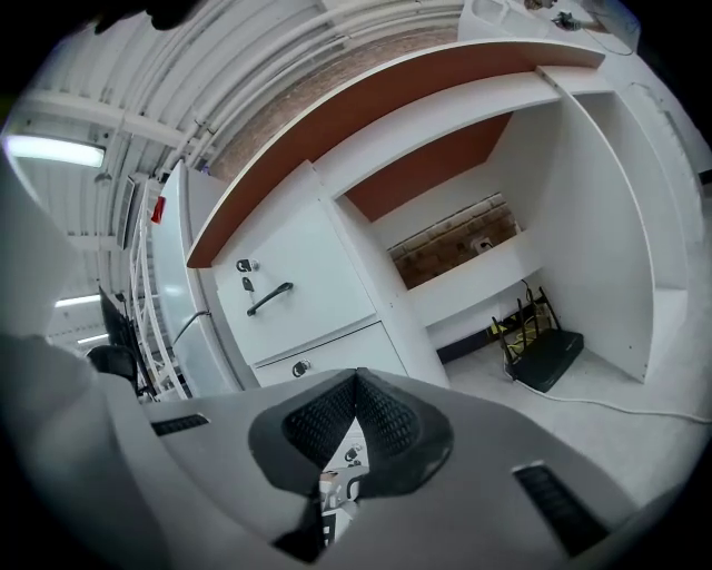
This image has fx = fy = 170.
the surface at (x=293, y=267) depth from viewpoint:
23.2 cm
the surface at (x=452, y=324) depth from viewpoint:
69.5 cm
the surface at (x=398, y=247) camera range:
81.9 cm
